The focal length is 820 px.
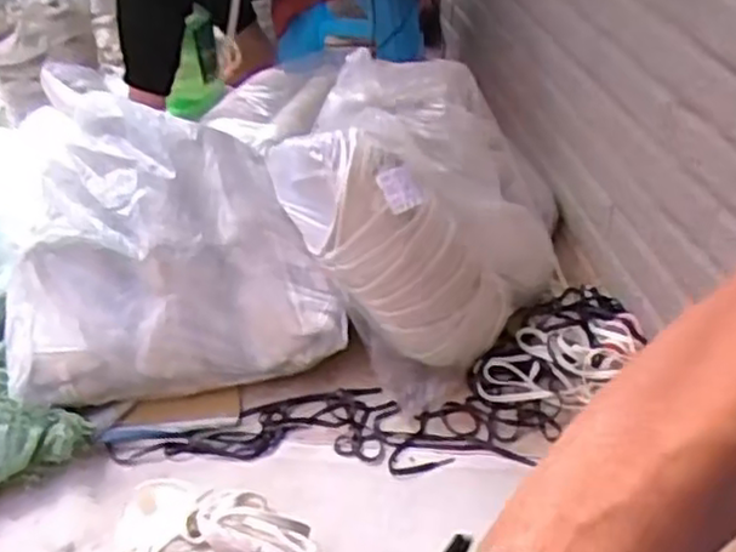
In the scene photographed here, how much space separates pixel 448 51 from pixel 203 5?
0.73m

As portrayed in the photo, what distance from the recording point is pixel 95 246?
104.7 centimetres

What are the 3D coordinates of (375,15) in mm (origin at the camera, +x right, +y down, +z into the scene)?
(18, -616, 1938)

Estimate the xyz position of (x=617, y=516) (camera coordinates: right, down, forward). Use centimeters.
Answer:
(6.7, 6.4, 21.6)

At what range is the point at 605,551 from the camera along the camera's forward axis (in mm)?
211

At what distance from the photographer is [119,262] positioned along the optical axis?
3.421ft

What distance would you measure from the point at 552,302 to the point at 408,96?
0.36 metres

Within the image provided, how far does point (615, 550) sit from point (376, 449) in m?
0.78

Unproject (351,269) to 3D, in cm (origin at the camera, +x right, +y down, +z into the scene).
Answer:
(-2.0, -0.7, 98.3)

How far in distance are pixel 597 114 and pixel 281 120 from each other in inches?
20.24

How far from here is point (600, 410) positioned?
254mm

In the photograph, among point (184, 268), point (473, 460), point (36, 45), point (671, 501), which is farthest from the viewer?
point (36, 45)

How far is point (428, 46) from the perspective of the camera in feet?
7.14

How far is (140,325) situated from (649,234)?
64.8 centimetres

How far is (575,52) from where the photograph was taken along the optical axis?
1244 mm

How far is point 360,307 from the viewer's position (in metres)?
1.01

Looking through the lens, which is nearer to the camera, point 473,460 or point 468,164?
point 473,460

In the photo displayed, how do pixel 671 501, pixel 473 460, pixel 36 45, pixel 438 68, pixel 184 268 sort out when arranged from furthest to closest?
pixel 36 45 > pixel 438 68 > pixel 184 268 > pixel 473 460 > pixel 671 501

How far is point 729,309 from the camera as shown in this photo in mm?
261

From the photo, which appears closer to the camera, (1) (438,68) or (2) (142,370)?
(2) (142,370)

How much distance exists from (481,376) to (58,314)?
0.53m

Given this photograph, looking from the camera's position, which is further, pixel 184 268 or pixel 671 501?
pixel 184 268

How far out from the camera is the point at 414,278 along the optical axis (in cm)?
98.3
